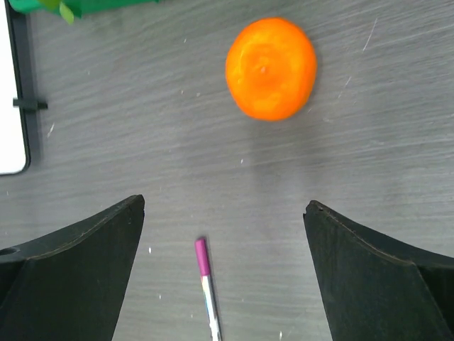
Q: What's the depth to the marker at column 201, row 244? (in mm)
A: 322 millimetres
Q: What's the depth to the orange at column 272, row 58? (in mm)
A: 223 millimetres
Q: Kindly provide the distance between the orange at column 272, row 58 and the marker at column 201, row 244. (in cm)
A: 21.2 centimetres
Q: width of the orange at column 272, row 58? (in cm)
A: 7.7 centimetres
